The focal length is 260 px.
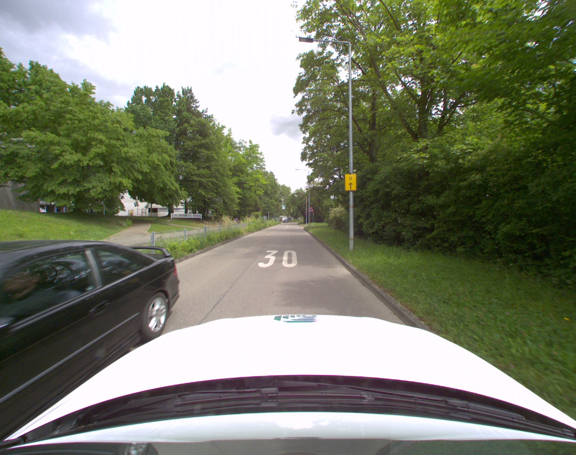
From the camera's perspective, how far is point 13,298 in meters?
2.66

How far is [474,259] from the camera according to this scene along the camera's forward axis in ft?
21.8

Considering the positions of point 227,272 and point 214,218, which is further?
point 214,218

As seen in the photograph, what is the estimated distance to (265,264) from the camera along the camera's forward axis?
8.46 m

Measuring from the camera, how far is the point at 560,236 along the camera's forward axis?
17.2 feet

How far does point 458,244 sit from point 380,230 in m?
3.51

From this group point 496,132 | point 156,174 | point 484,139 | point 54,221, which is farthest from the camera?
point 156,174

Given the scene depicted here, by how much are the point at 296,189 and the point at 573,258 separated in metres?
75.0

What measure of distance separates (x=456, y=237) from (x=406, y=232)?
200 centimetres

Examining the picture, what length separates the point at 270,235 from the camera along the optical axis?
22114mm

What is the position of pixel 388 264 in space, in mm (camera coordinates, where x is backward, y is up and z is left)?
(-6574, -906, -2496)

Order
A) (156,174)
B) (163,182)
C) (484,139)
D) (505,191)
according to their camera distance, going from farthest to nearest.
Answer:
(163,182), (156,174), (484,139), (505,191)

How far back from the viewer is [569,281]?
4394 millimetres

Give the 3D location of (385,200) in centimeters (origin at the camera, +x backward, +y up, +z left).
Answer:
(-1010, 104, -377)

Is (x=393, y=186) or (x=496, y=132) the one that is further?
(x=393, y=186)

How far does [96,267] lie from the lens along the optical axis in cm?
306

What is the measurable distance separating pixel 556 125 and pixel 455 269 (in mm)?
3006

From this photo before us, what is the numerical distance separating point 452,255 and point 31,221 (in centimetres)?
2119

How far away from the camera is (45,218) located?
16.8 metres

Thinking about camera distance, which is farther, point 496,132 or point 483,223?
point 483,223

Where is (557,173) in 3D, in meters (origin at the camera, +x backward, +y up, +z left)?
(-4.08, 0.86, -4.29)

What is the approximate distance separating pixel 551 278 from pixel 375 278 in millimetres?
2913

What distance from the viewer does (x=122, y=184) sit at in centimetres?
1985
